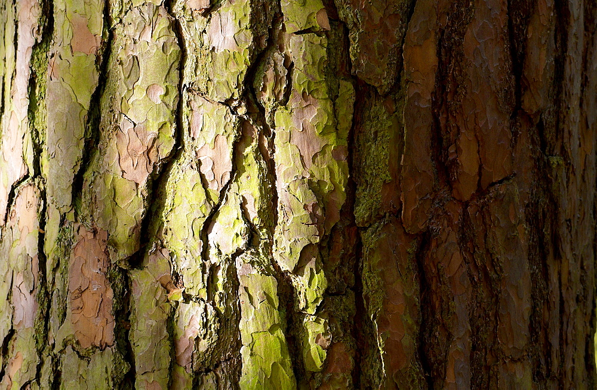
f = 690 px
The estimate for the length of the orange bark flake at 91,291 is 0.110m.
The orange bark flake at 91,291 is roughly 0.040m across.
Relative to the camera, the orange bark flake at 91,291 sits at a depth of 0.641m.
